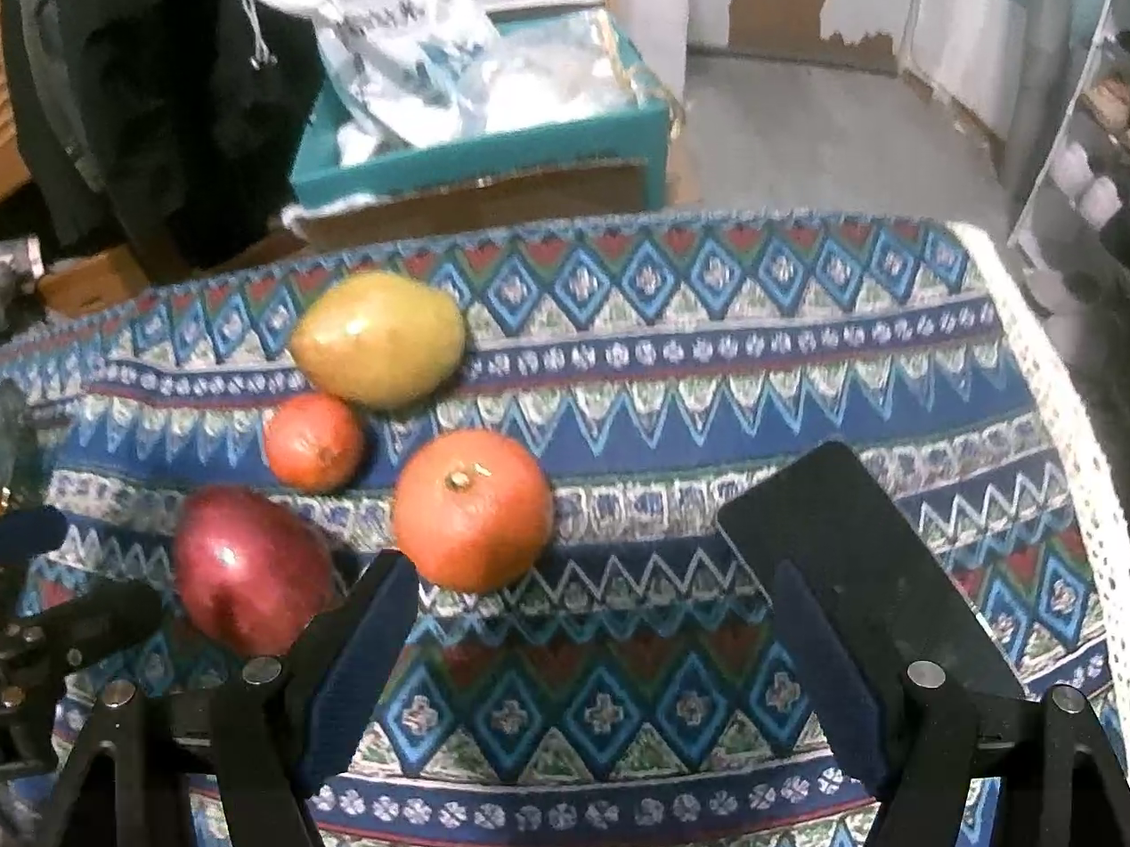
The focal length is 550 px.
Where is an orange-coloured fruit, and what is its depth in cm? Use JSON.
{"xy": [472, 516], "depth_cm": 18.5}
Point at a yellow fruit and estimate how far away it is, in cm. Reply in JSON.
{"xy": [383, 338], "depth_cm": 21.9}
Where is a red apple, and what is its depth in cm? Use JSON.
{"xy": [249, 567], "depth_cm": 16.3}
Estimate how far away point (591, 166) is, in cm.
46.5
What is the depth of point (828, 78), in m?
1.267
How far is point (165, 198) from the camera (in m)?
0.466
